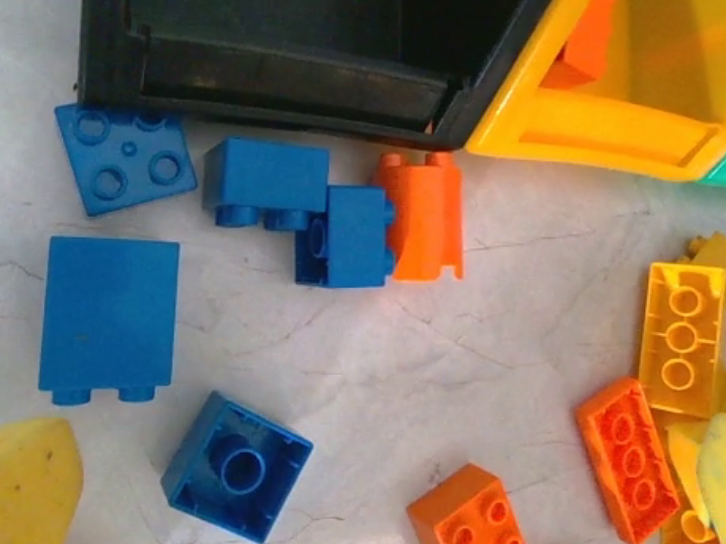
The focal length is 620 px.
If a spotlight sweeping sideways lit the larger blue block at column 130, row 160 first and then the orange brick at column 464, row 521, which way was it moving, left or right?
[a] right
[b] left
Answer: [a] right
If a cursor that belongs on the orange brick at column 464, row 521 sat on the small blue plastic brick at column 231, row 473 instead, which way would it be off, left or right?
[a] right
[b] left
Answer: [b] left
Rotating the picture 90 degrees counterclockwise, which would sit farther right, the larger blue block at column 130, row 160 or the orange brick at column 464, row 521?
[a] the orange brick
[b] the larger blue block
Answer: [a] the orange brick
